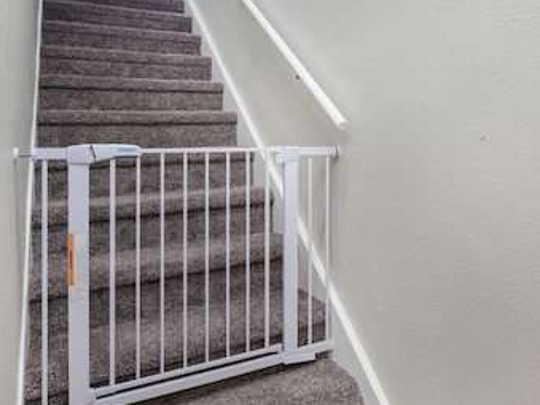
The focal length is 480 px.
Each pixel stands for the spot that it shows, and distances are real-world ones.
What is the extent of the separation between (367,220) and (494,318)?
545 mm

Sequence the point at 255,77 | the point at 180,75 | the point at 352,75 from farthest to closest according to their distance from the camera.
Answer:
the point at 180,75, the point at 255,77, the point at 352,75

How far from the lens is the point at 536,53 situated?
3.07ft

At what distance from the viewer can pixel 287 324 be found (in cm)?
165

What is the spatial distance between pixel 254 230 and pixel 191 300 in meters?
0.42

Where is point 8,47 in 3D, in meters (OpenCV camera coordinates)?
(-0.59, -0.36, 1.19)

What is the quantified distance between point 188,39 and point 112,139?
1.10 meters

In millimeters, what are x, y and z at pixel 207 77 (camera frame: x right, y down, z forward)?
(-355, -750, 2890)

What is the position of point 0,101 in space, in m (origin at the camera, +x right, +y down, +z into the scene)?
(-0.53, -0.21, 1.06)

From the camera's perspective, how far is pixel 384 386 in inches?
60.2

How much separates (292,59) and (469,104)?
2.86 ft

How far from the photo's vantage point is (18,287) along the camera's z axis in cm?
132

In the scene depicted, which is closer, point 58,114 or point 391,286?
point 391,286

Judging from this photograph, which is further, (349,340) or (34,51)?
(34,51)

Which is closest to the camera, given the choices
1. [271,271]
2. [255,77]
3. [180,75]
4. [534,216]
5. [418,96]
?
[534,216]

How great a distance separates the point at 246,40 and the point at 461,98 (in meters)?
1.53

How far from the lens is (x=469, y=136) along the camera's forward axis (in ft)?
3.70

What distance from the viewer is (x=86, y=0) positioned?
10.2 feet

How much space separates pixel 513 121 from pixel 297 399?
1051 mm

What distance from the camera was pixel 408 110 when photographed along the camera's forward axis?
52.5 inches

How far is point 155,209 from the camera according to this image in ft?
6.20

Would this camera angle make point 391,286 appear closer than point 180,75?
Yes

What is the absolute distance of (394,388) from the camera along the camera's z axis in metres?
1.49
